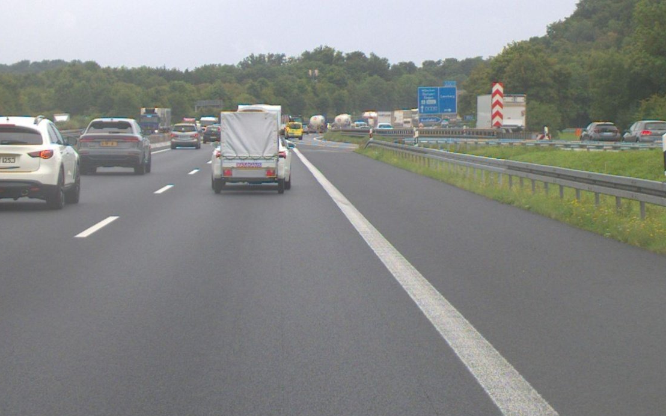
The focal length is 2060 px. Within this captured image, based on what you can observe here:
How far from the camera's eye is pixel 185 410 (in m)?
10.9

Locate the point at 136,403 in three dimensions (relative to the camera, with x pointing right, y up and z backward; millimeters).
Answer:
(-1067, -1053, -11224)

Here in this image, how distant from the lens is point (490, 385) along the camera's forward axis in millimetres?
11795

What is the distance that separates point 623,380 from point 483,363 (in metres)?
1.18

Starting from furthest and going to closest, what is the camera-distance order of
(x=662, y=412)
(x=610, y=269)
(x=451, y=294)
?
(x=610, y=269), (x=451, y=294), (x=662, y=412)

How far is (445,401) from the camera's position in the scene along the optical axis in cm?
1136

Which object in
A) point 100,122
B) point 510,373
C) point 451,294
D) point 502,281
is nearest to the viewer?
point 510,373

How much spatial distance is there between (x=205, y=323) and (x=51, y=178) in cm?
1936

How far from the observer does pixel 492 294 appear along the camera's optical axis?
59.6 feet

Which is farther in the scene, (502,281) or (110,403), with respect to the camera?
(502,281)

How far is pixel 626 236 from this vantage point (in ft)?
92.1

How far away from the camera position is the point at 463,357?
13510 mm

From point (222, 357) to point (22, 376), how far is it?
147 cm

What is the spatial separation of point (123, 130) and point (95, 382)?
48.7 m

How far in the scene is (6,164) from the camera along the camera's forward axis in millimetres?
34670

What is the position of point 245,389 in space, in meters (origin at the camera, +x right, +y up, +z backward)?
(-0.50, -1.03, -11.78)

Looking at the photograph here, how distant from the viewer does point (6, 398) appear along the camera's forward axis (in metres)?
11.5

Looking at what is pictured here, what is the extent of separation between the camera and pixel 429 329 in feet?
50.0

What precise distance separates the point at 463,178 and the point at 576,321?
41.1 meters

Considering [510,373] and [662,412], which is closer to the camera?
[662,412]

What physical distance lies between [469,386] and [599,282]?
8111 mm

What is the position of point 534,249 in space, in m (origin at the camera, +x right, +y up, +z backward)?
(2.44, -0.50, -25.00)

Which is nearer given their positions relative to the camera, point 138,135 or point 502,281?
point 502,281
